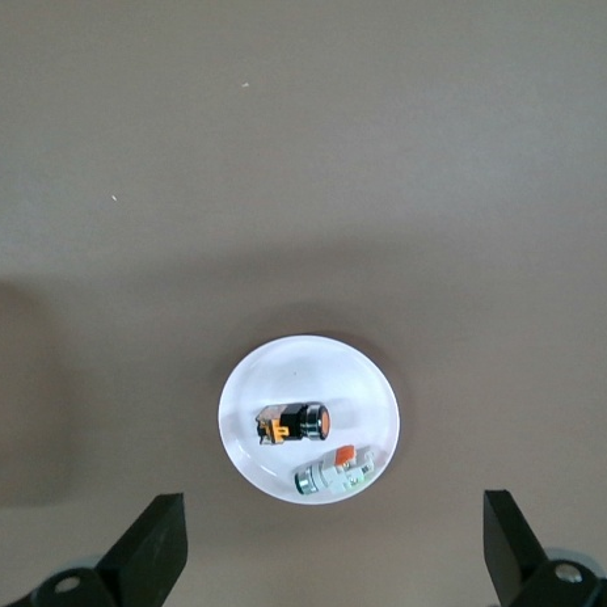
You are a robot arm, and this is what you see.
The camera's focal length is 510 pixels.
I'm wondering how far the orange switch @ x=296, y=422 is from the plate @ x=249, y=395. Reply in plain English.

The distance is about 0.064 m.

